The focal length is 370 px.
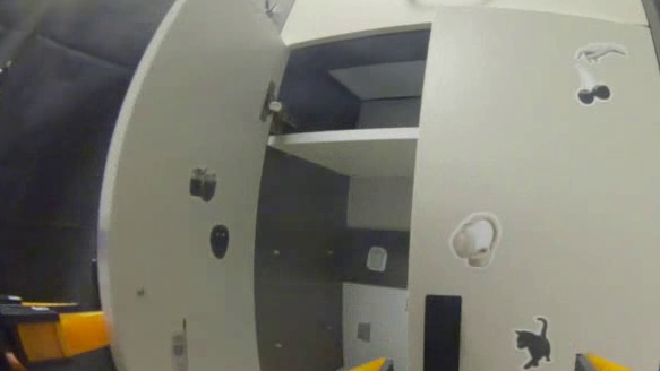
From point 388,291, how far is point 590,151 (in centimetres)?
46.6

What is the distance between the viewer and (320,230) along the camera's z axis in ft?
1.896

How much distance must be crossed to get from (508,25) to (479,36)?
0.114 feet

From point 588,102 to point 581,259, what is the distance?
0.168m

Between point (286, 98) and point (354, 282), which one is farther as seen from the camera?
point (354, 282)

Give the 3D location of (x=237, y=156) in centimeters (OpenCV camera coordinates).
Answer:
(-10.0, -3.4, 37.3)

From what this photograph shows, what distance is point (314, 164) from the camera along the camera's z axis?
55.2 cm

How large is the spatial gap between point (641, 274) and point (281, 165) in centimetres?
43.8

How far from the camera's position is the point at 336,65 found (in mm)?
503

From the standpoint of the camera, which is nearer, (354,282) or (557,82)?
(557,82)

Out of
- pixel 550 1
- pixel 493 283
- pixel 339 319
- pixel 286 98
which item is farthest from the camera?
pixel 339 319

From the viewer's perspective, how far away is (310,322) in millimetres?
543

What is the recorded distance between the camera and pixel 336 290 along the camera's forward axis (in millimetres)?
621

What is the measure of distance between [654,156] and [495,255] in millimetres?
191

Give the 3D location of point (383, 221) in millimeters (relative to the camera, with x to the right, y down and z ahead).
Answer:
(94, 72, 638)

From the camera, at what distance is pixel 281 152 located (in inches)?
18.75

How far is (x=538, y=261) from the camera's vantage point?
0.840 feet

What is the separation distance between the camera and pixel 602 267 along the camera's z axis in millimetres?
233

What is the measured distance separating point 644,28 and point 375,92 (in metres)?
0.444

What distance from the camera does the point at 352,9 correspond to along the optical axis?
0.419m

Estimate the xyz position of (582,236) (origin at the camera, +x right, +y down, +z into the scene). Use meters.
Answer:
(0.209, 0.049, 0.245)

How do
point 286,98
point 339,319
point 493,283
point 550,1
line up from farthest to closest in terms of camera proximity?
point 339,319 → point 286,98 → point 550,1 → point 493,283
